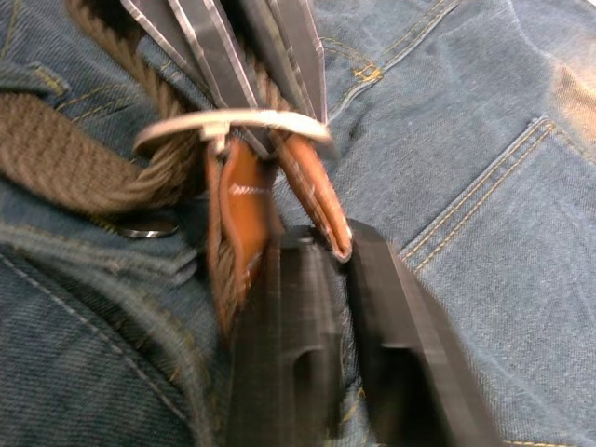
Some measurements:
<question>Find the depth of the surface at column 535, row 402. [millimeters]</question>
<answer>125 mm</answer>
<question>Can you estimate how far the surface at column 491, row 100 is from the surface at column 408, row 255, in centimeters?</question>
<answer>12.2 cm</answer>
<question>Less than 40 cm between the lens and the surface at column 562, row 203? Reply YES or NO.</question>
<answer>YES</answer>
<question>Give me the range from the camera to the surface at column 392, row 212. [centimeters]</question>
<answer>15.4 cm</answer>
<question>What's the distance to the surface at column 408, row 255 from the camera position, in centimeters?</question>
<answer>14.5 cm</answer>
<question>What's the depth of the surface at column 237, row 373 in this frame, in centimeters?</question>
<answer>5.8 cm</answer>
